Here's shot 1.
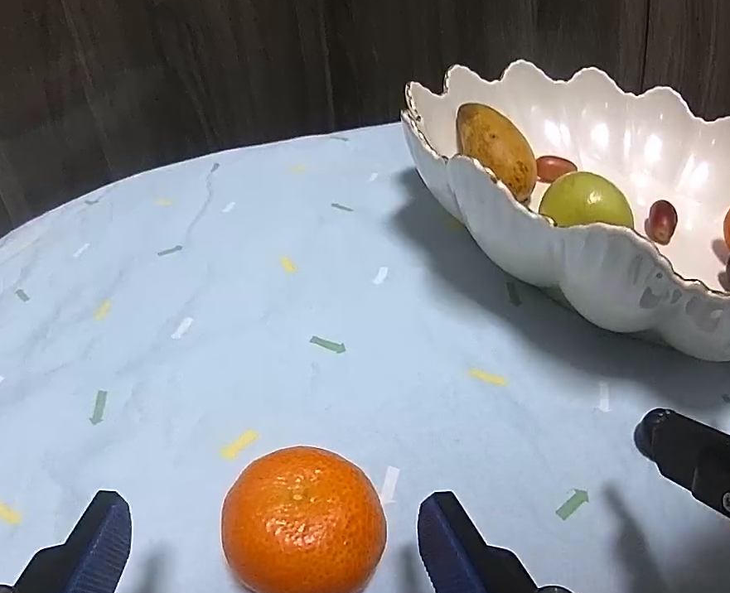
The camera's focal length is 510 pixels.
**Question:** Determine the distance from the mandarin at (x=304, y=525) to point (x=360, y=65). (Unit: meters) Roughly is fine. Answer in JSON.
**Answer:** {"result_m": 0.60}

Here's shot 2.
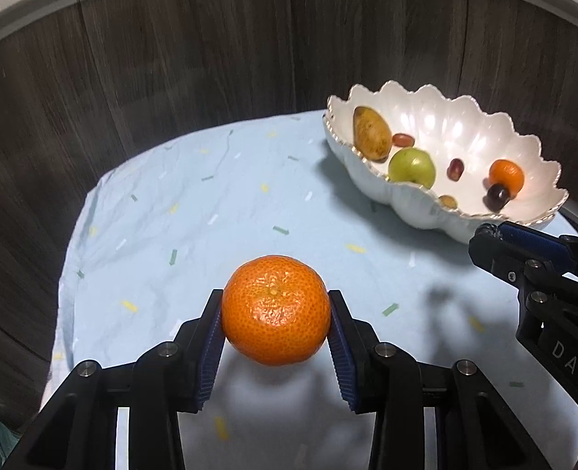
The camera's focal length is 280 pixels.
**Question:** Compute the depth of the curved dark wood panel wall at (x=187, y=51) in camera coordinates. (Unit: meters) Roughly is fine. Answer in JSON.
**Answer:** {"result_m": 0.38}

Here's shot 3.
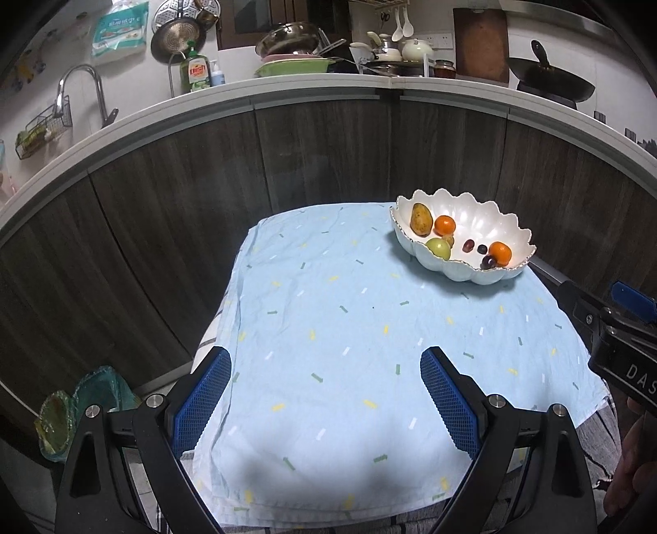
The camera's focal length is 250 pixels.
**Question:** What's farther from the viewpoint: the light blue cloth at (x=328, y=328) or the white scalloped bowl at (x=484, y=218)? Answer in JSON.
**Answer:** {"result": "white scalloped bowl"}

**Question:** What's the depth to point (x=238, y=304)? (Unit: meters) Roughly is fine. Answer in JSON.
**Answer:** {"result_m": 0.36}

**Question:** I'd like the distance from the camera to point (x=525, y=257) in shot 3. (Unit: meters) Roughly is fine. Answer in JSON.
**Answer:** {"result_m": 0.33}

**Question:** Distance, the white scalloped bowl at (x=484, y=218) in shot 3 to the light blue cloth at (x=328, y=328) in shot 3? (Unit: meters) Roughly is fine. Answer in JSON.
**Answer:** {"result_m": 0.42}

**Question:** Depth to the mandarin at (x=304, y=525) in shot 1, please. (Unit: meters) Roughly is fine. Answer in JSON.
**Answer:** {"result_m": 0.11}

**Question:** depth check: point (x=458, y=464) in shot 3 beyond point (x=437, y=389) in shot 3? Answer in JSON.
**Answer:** {"result": true}

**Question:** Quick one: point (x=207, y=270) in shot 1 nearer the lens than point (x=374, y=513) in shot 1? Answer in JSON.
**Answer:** {"result": false}

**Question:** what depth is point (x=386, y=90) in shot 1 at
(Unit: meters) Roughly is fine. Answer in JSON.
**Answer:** {"result_m": 0.60}

